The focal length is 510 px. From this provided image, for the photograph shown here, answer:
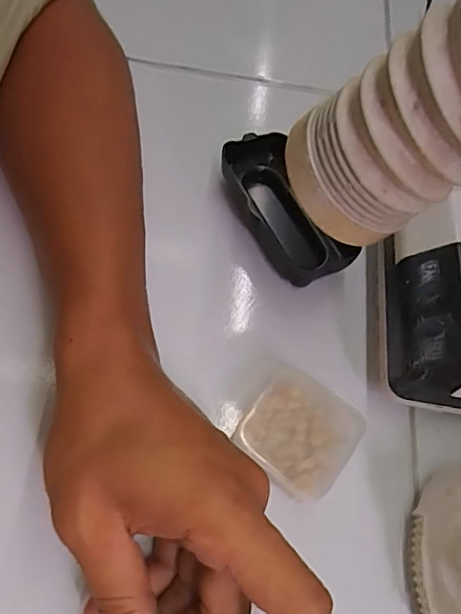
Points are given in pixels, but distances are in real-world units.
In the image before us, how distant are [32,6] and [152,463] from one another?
0.839 ft

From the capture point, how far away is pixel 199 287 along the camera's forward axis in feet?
1.225

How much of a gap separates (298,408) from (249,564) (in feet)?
0.384

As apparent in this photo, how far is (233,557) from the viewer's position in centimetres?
17.7

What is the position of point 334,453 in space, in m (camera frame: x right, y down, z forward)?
(0.054, 0.081, 0.273)

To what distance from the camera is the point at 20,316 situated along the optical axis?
28.1 centimetres

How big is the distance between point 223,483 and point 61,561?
106 mm

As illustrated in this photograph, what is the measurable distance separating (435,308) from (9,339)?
0.742 ft

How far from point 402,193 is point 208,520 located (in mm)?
141

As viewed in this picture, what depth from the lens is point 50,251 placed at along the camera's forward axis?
265mm

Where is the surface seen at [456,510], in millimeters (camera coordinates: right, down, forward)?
(103, 96, 238)

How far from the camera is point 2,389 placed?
263 millimetres

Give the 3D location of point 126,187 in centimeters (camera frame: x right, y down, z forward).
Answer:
(-5.9, -6.4, 28.6)

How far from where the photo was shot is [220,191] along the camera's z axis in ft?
1.197

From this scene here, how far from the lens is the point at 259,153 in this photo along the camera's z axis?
362 mm

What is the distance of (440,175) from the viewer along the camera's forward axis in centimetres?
19.1

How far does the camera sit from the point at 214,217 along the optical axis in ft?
1.208
